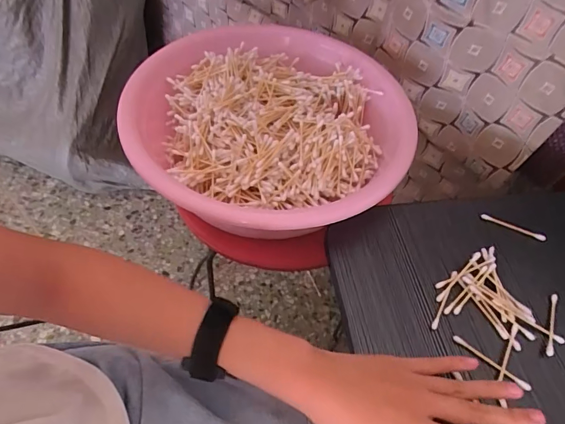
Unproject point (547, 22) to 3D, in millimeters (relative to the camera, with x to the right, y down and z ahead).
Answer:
(324, -232, 491)

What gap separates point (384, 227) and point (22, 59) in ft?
2.641

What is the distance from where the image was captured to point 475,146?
615 mm

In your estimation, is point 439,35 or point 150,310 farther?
point 439,35

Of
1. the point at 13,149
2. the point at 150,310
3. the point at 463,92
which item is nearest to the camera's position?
the point at 150,310

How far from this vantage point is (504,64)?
53.5 centimetres

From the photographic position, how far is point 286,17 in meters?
0.792

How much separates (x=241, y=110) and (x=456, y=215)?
0.912 ft

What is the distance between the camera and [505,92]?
1.825ft

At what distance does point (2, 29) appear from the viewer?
0.759m

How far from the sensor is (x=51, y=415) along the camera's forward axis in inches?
12.76

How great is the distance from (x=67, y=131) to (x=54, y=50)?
0.167 m

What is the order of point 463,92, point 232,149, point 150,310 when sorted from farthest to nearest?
point 463,92, point 232,149, point 150,310

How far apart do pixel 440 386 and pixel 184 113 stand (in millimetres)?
390

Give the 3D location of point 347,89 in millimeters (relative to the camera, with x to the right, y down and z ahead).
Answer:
(84, -159, 522)

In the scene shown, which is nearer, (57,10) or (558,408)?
(558,408)

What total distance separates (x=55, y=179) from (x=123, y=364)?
31.69 inches

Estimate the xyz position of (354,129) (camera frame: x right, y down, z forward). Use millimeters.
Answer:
(87, -99, 481)

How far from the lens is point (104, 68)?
2.838ft

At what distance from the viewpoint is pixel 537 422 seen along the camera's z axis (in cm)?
29.2

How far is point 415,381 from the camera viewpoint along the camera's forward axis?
12.25 inches

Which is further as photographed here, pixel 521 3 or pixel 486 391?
pixel 521 3

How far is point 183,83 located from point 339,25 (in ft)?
1.129
